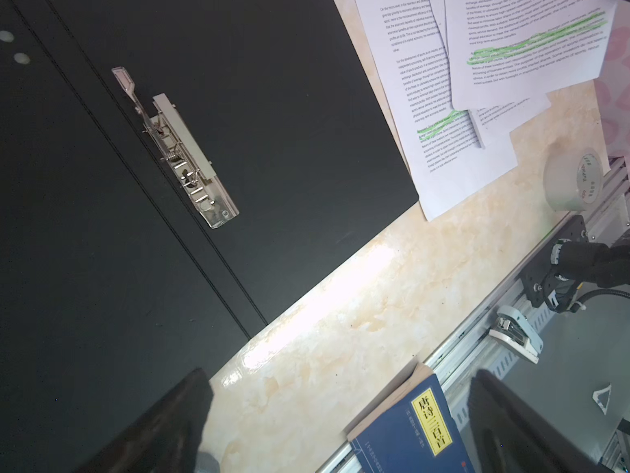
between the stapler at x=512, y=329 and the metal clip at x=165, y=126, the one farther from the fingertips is the stapler.
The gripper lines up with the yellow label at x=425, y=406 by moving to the right.
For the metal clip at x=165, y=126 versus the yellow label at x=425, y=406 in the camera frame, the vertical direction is up.
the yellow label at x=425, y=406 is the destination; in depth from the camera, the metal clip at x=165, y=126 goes farther
